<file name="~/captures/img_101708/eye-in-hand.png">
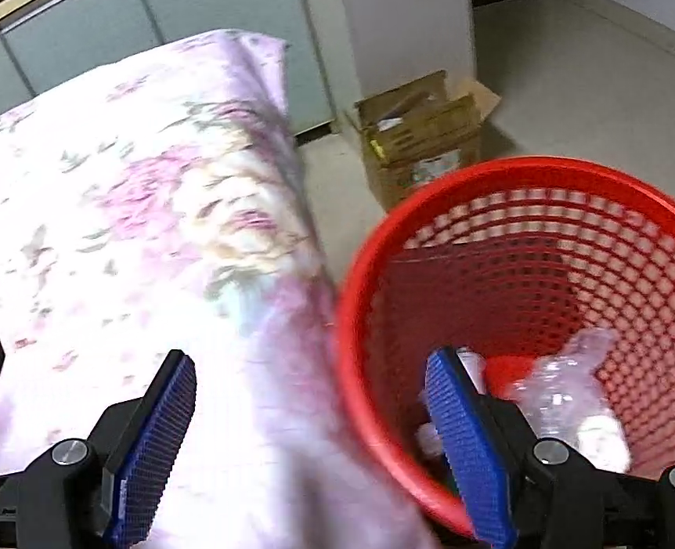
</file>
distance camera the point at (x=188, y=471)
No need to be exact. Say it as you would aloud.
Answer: Sixteen centimetres
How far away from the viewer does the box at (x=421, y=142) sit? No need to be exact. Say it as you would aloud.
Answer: One hundred two centimetres
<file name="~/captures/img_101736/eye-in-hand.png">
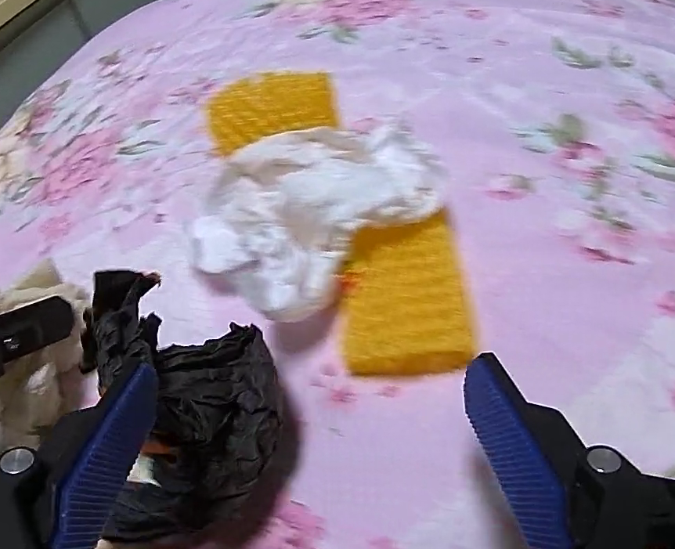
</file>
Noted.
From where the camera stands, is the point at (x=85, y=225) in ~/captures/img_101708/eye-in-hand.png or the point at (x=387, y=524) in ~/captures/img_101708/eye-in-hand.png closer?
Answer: The point at (x=387, y=524) in ~/captures/img_101708/eye-in-hand.png
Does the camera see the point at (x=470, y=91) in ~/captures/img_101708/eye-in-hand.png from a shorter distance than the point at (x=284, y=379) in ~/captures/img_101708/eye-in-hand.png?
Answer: No
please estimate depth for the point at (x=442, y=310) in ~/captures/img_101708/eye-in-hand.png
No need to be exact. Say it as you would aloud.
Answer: Thirty-one centimetres
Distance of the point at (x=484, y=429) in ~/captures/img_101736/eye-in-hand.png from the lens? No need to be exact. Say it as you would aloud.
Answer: Eleven centimetres
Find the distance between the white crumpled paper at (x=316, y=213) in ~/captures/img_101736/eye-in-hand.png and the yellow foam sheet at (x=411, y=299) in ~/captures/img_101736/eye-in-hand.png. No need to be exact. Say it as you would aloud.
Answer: Five centimetres
